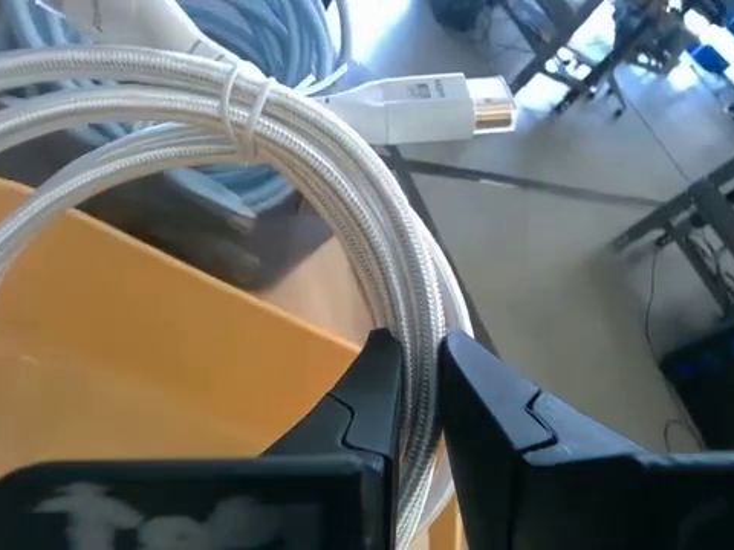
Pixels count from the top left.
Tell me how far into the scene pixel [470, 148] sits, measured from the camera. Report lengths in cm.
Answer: I'd say 242.5 cm.
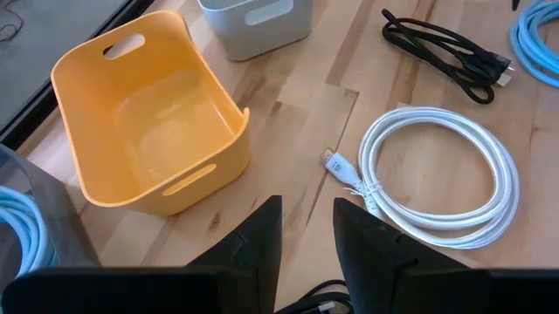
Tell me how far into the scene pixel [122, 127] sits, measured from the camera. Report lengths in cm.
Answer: I'd say 33.4 cm.
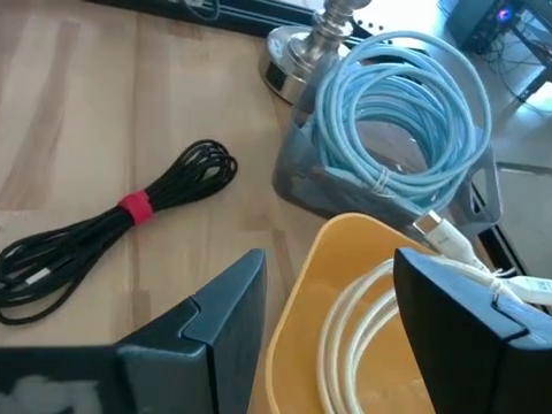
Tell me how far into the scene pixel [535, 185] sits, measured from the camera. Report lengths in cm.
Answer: I'd say 214.0 cm.
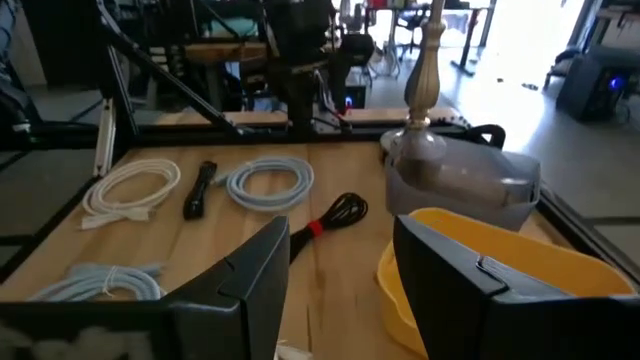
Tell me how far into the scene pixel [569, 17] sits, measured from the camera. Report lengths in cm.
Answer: I'd say 359.6 cm.
